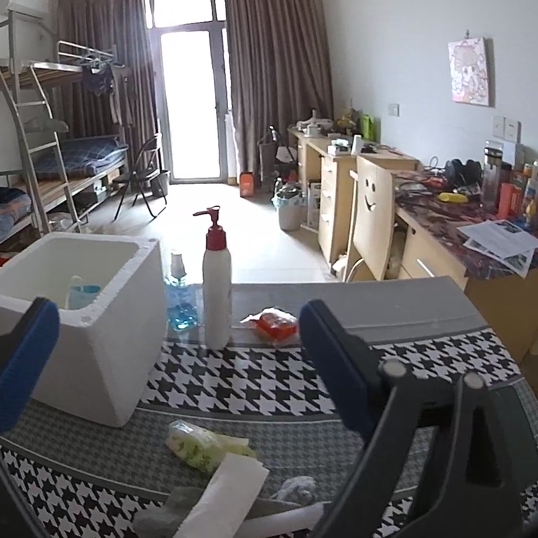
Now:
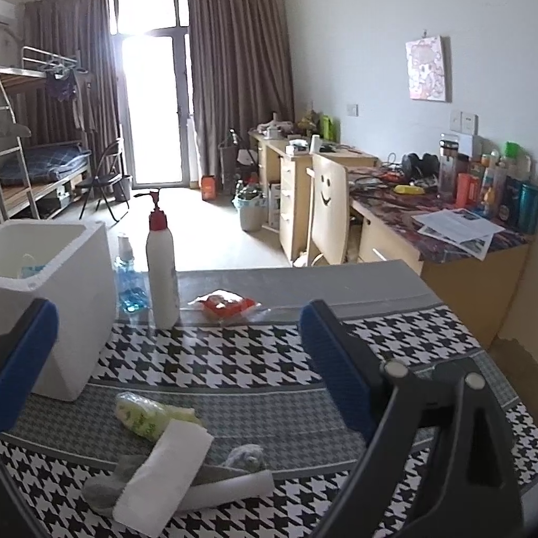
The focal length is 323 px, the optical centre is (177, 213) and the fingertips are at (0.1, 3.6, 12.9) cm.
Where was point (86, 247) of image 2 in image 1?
[141, 271]
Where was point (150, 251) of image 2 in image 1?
[207, 270]
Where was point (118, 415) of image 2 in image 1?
[170, 445]
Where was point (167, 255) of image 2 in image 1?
[224, 276]
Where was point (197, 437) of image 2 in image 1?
[253, 472]
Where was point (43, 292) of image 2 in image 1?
[97, 325]
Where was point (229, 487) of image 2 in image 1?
[280, 520]
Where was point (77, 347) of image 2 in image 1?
[127, 373]
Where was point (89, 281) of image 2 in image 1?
[143, 307]
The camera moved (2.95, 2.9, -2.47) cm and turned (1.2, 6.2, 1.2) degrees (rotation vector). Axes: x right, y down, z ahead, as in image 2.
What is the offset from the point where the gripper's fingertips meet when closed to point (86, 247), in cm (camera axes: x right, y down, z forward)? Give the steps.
Same point in image 1: (141, 271)
Lens distortion: small
Without the rotation = (141, 271) rotated by (-1.2, -6.2, -1.2) degrees = (106, 280)
Disparity in y = 280 - 247 = 33 px
Pixels from centre = 280 - 213 = 67 px
Depth = (focal length * move down - pixels from centre * move ahead) / disparity = (323 * 2.9 - 67 * (-2.47)) / 33 = (936.7 - (-165.49)) / 33 = 1102.19 / 33 = 33.4 cm
Right of the camera ≈ -9.7 cm
Down from the camera ≈ 3.6 cm
From the fingertips = (right, down, depth) - fingertips = (-9.7, 3.6, 33.4) - (0.1, 3.6, 12.9) = (-9.8, 0.0, 20.5) cm
Between the fingers? no
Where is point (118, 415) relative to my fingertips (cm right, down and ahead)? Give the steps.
Same point in image 1: (170, 445)
Lens distortion: too large to triangulate
Depth ≈ 26.9 cm
Right of the camera ≈ -5.8 cm
Down from the camera ≈ 19.9 cm
From the fingertips = (right, down, depth) - fingertips = (-5.8, 19.9, 26.9) - (0.1, 3.6, 12.9) = (-5.9, 16.3, 14.0) cm
Between the fingers? no
